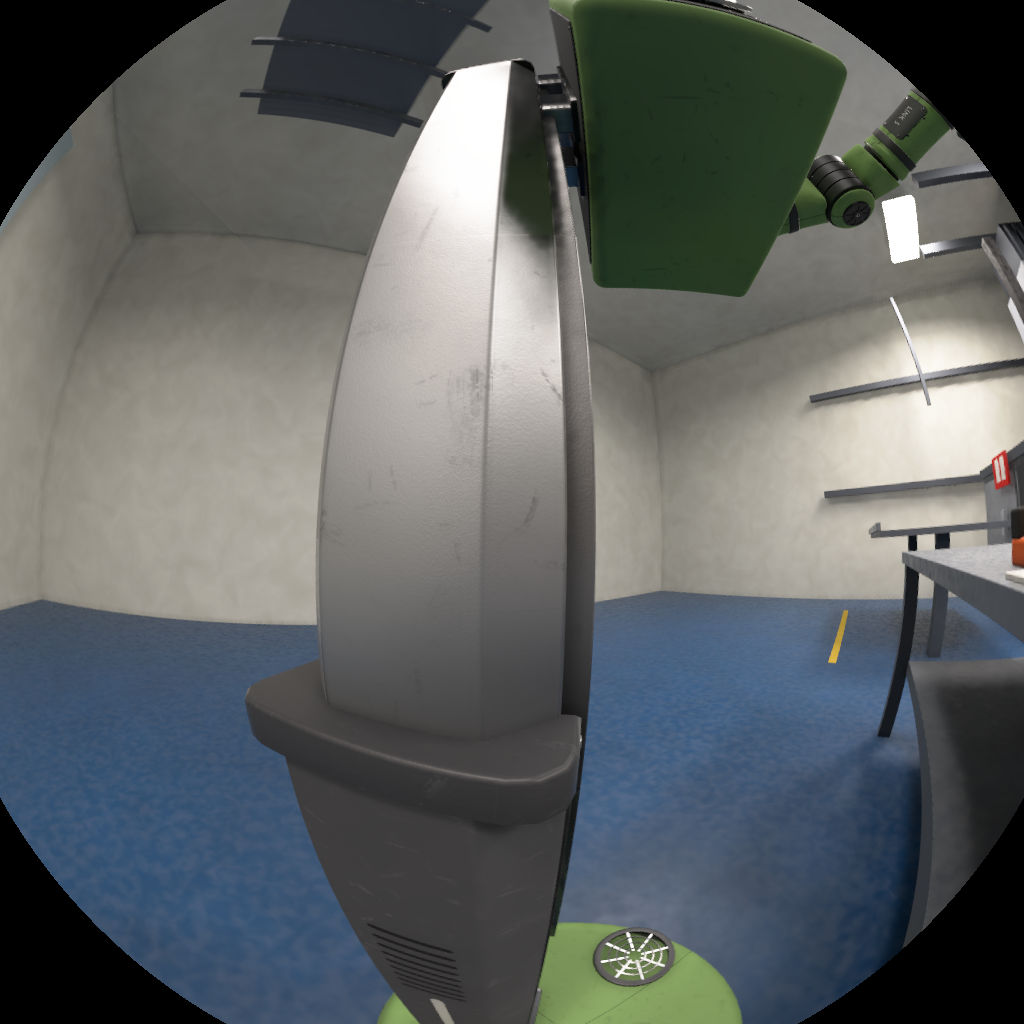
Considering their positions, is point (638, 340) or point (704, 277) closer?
point (704, 277)

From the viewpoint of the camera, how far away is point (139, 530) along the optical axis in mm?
2179

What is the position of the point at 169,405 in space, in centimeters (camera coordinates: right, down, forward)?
(-368.2, -114.5, 239.8)

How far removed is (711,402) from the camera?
5.935 meters

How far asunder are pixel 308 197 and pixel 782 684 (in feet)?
20.971

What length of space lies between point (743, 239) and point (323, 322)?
4.589m

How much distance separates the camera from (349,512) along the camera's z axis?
9.0 centimetres

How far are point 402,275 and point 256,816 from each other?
1.415 metres

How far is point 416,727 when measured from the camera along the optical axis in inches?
3.18

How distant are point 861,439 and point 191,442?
29.112ft

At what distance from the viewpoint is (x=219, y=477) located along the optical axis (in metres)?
2.773

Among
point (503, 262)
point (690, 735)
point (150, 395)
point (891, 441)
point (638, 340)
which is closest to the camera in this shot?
point (503, 262)

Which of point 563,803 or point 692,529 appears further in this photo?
point 692,529

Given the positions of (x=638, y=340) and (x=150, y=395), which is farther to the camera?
(x=638, y=340)

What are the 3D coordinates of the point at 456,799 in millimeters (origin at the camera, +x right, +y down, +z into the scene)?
(-13, 66, 62)

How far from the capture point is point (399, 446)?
0.089m

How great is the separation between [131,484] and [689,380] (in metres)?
9.061

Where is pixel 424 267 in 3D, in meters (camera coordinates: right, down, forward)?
(-0.029, -0.081, 0.095)

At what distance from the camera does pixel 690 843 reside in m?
0.630

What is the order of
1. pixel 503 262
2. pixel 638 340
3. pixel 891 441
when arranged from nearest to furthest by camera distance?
1. pixel 503 262
2. pixel 891 441
3. pixel 638 340

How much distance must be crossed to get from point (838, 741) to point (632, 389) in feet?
22.628

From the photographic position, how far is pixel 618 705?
5.759 ft

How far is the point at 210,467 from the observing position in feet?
8.902
